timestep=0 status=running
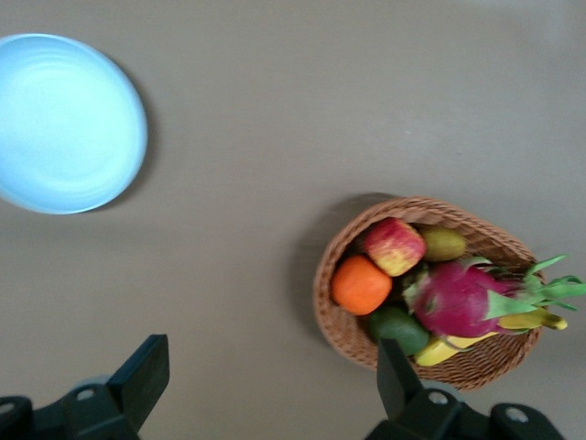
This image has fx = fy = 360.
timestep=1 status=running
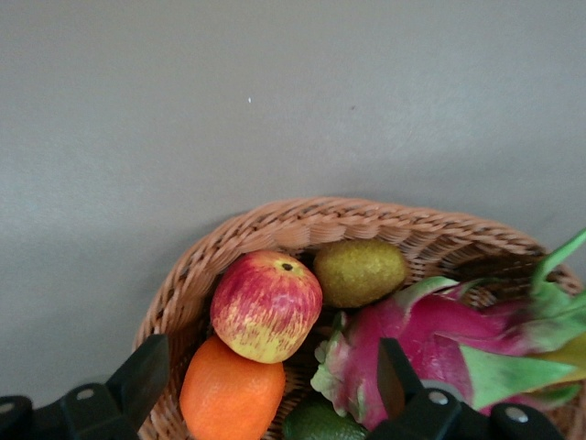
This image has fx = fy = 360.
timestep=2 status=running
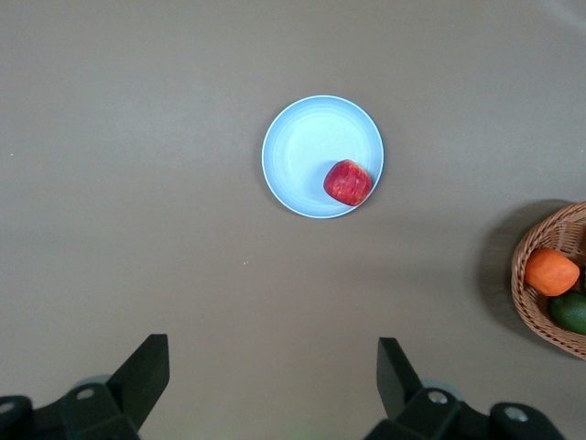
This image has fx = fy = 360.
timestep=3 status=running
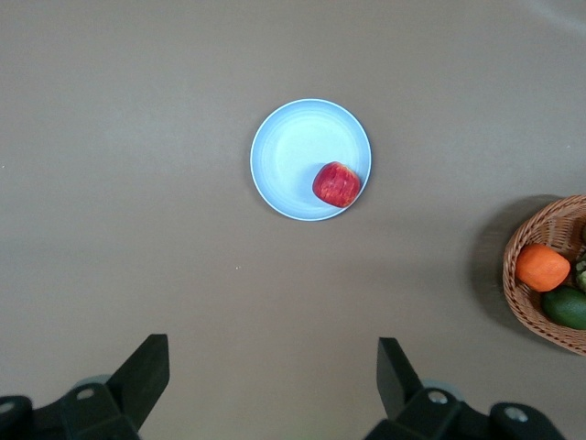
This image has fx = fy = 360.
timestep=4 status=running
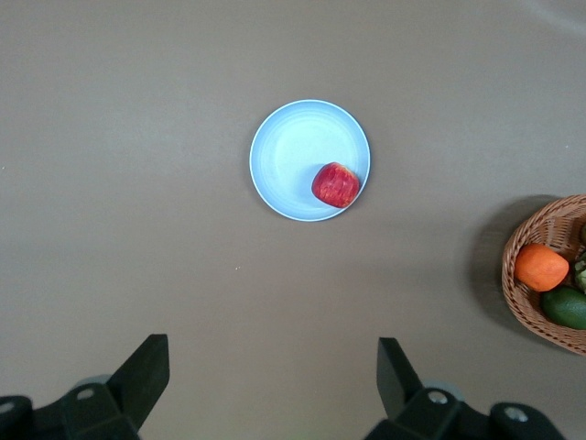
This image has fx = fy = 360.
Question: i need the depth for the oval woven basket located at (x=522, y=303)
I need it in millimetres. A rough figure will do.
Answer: 598

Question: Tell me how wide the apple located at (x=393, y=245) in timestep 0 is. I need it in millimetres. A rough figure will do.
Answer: 68

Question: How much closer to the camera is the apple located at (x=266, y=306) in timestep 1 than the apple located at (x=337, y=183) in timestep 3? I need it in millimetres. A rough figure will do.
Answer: 350

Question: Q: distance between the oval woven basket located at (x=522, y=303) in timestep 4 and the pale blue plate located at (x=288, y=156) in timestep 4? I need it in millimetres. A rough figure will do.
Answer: 469

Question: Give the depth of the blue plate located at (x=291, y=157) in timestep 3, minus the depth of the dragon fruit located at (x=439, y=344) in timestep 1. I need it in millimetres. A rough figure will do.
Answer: 393

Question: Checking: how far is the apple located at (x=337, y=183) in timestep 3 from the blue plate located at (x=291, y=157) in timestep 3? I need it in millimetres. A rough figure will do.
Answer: 96

